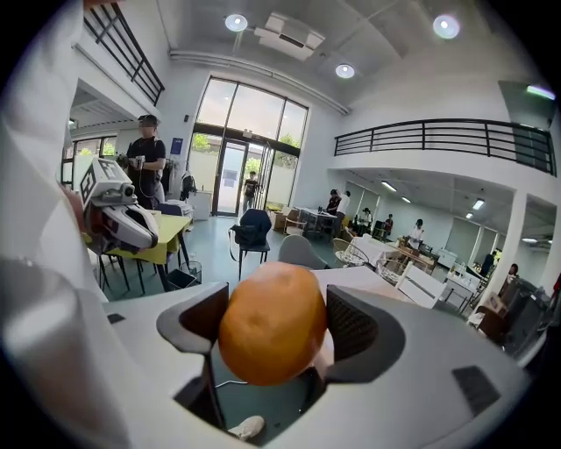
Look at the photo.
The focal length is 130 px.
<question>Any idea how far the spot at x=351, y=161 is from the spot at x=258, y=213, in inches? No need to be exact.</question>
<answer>Approximately 143 in</answer>
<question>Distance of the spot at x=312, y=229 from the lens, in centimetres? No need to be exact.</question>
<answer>Approximately 368 cm</answer>
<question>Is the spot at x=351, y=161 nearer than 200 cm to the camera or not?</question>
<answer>No</answer>
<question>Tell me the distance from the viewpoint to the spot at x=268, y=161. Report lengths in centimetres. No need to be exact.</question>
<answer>Approximately 410 cm</answer>
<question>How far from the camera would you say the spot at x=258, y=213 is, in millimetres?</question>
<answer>Approximately 1816 mm</answer>
